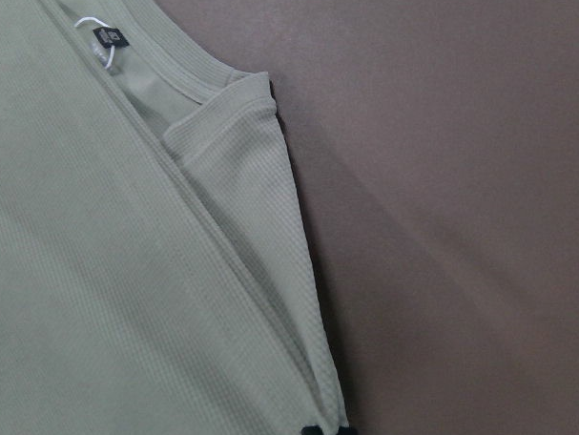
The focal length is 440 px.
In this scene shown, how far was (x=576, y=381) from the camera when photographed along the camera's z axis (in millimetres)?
175

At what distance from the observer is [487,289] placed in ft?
0.62

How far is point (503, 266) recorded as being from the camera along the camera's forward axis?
18.8 centimetres

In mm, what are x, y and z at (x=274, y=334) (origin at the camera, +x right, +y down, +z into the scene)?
(-6, 50, 187)

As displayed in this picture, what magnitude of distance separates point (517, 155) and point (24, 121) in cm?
26.7

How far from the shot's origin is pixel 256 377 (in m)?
0.18

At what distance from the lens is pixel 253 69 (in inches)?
9.03

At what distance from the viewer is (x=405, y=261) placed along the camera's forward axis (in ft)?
0.64

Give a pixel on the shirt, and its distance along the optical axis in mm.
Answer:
[100,301], 225 mm

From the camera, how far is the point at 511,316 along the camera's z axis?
7.25 inches

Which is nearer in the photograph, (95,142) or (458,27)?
(458,27)

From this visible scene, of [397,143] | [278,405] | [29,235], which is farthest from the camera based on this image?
[29,235]

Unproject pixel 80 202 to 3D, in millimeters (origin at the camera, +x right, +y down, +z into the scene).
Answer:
(-114, -8, 241)

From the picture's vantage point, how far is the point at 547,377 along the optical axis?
17.7 cm

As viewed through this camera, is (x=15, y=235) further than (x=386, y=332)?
Yes

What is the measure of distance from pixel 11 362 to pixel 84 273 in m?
0.06

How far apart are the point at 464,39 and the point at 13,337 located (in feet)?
0.91

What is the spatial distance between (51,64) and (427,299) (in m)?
0.25
